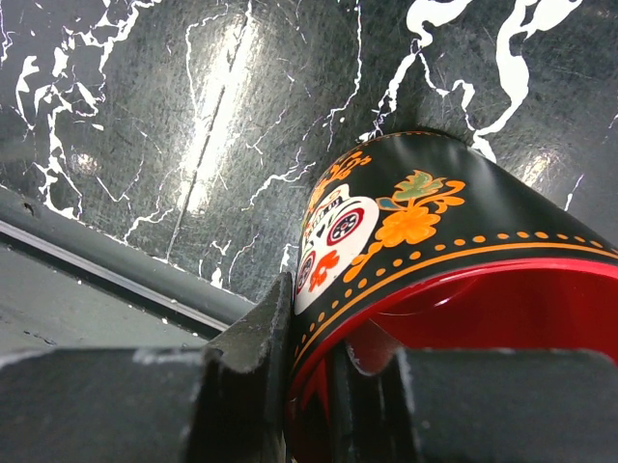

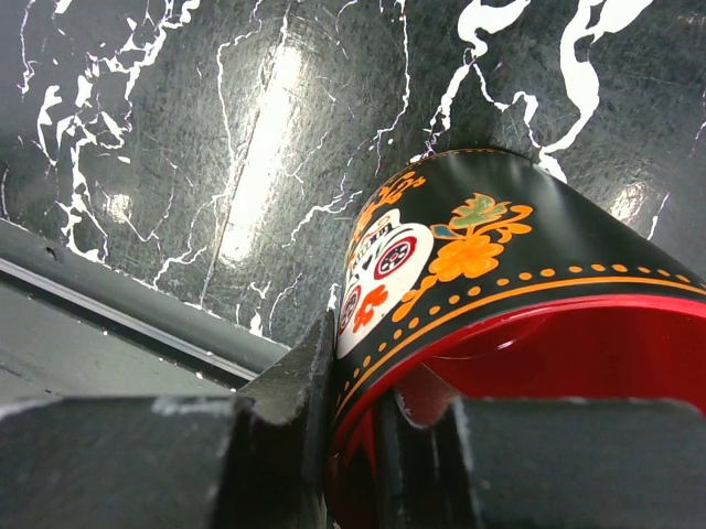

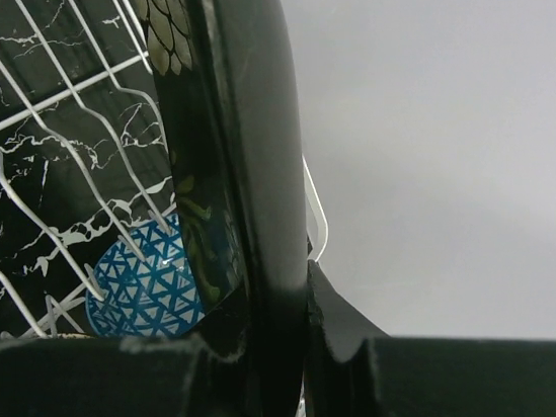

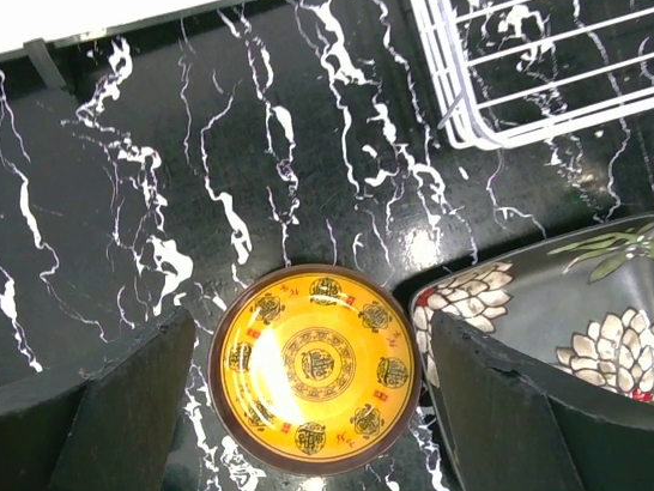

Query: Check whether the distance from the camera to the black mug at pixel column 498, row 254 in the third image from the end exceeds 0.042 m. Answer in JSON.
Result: {"result": true}
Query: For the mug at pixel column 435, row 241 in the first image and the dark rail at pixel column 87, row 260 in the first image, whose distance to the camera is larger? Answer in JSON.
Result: {"result": "dark rail"}
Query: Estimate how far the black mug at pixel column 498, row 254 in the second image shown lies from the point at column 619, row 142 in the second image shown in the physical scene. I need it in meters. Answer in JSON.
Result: {"result_m": 0.123}
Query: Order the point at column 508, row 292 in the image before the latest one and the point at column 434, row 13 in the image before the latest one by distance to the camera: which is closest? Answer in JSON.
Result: {"result": "point at column 434, row 13 in the image before the latest one"}
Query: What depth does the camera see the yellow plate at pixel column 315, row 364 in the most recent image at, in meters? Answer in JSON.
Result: {"result_m": 0.338}
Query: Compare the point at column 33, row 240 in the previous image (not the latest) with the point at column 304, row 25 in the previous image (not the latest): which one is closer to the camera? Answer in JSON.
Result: {"result": "point at column 33, row 240 in the previous image (not the latest)"}
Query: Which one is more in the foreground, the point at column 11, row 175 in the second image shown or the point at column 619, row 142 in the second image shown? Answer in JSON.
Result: {"result": "point at column 619, row 142 in the second image shown"}
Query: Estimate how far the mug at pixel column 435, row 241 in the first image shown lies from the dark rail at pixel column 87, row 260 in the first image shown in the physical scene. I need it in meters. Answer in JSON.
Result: {"result_m": 0.244}
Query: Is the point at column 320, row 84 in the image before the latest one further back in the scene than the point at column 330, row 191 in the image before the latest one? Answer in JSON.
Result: {"result": false}
